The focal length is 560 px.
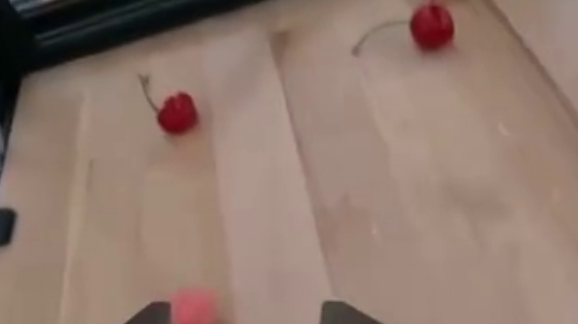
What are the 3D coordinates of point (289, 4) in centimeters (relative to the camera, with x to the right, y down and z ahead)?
(-0.2, -11.5, 43.0)

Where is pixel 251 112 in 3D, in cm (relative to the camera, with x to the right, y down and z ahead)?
(-2.5, -3.0, 35.5)

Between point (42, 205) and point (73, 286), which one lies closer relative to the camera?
point (73, 286)

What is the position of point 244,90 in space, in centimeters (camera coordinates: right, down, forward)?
(-3.0, -4.6, 37.1)

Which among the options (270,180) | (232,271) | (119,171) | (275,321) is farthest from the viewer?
(119,171)

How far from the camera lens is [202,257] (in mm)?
283

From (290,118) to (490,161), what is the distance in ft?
0.369

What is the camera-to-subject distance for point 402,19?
38.9 centimetres

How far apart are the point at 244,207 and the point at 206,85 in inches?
4.58

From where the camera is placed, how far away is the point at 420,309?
24.5 centimetres

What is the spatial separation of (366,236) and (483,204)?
0.056m

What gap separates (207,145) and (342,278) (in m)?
0.125

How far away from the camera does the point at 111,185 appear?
0.333 m

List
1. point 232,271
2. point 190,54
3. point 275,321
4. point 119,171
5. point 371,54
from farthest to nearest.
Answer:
point 190,54 → point 371,54 → point 119,171 → point 232,271 → point 275,321

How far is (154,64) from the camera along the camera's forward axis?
412 millimetres

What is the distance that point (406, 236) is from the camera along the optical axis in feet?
0.893

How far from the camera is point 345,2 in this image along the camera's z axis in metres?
0.417

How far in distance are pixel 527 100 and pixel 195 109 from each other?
18.5 cm

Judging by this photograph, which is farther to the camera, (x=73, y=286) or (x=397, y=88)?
(x=397, y=88)

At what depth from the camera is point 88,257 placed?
0.296 meters

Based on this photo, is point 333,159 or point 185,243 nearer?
point 185,243

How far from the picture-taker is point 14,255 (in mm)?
307

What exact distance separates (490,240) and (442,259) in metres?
0.023
